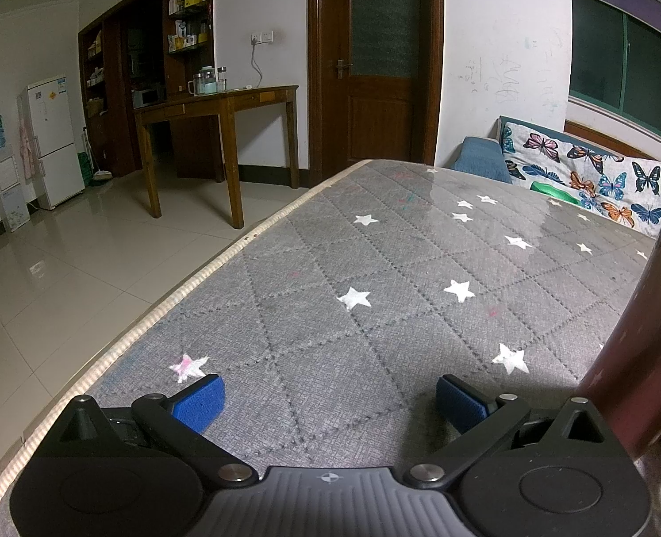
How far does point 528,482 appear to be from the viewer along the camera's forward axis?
0.046 meters

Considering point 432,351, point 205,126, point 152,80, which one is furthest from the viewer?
point 152,80

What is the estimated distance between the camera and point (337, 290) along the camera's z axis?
0.793 ft

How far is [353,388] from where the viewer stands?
0.549 feet

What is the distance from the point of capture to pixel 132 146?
311.3 centimetres

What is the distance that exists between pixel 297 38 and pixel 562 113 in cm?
179.6

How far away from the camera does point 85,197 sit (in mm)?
2815

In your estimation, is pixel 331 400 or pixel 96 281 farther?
pixel 96 281

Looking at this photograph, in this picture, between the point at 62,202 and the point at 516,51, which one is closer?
the point at 516,51

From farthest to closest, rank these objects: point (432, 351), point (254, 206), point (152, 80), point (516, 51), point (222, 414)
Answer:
point (152, 80)
point (254, 206)
point (516, 51)
point (432, 351)
point (222, 414)

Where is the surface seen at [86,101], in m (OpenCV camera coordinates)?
(-3.040, -2.208, 2.896)

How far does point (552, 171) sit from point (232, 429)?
1873 mm

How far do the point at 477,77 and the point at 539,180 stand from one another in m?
0.757

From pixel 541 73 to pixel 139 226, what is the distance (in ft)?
9.130

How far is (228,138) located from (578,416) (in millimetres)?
1786

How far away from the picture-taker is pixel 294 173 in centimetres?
244.7

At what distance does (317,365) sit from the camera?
18.1 cm

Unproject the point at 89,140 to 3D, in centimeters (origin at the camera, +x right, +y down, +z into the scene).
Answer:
(-301.1, -170.6, 311.6)

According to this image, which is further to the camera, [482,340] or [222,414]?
[482,340]

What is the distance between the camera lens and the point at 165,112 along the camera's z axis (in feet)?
5.389

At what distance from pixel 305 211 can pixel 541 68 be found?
2007mm

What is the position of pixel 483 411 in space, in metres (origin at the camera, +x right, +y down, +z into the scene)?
(0.053, 0.048, 0.097)

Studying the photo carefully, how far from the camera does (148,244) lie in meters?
1.776
